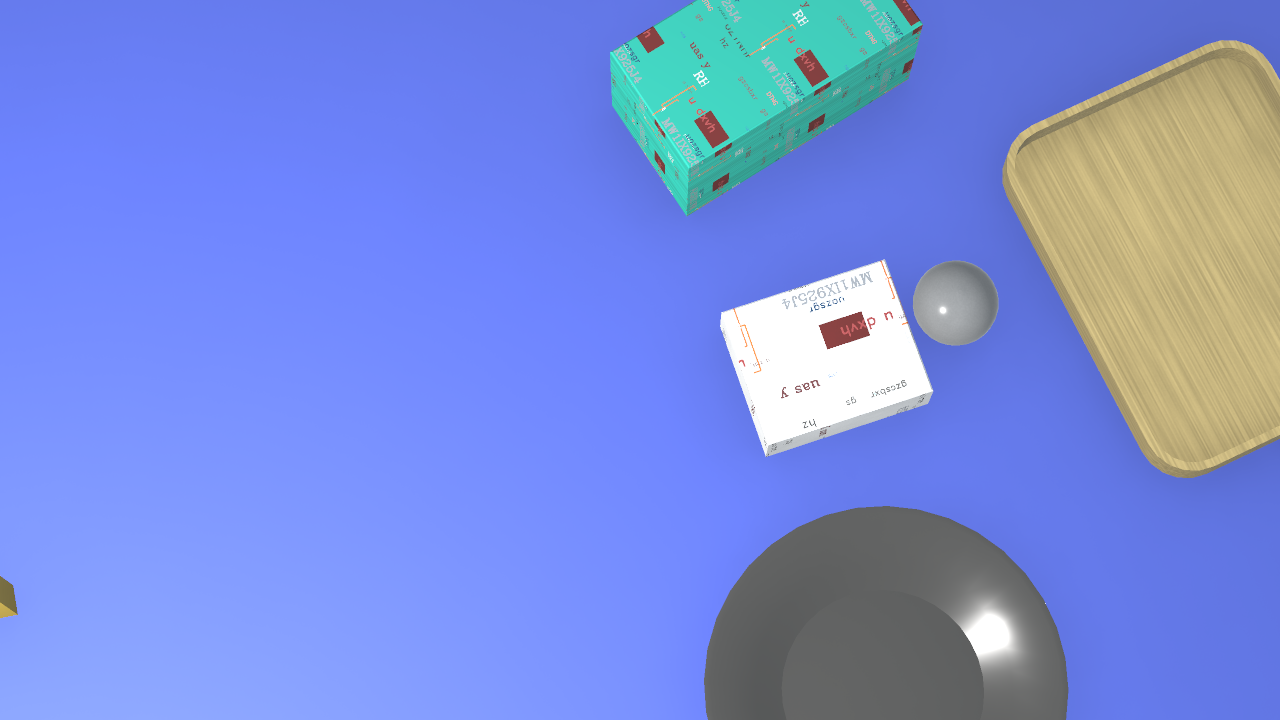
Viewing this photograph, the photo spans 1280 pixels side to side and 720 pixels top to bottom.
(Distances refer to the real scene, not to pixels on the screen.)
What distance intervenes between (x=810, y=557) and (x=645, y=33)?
25.1 cm

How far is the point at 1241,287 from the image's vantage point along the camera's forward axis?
1.357 metres

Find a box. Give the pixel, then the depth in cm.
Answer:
(753, 83), 130.4 cm

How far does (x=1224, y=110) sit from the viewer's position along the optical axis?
1.378 meters

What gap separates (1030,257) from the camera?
136.4 cm

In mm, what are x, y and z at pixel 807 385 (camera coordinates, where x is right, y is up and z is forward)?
(77, -12, 1321)

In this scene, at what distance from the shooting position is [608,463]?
4.402 ft

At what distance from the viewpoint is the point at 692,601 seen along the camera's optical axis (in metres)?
1.326

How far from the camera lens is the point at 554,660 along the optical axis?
1.320 meters

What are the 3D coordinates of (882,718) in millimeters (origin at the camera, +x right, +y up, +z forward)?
(111, -164, 1309)

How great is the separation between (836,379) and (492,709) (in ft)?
0.718

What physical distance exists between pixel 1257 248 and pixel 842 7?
233 millimetres

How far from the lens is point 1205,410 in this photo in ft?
4.408

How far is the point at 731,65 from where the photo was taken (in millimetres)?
1306

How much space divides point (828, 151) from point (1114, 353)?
16.7cm
